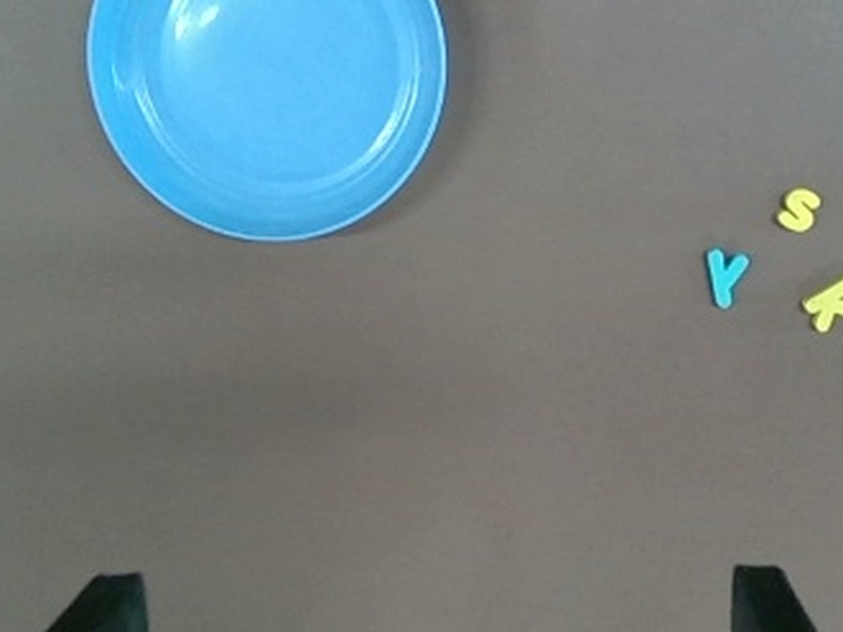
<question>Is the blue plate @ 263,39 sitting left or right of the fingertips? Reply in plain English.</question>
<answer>Aligning the TCP with the blue plate @ 263,39 requires a shift to the left.</answer>
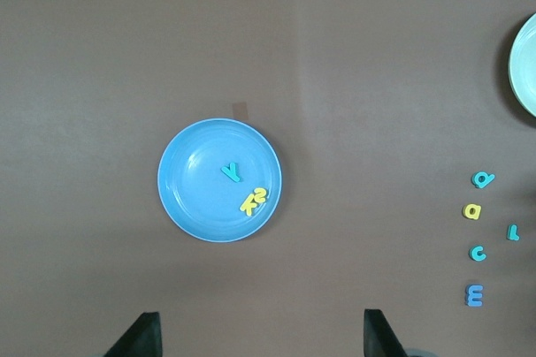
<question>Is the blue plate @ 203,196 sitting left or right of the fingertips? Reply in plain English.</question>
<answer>Aligning the TCP with the blue plate @ 203,196 requires a shift to the left.</answer>
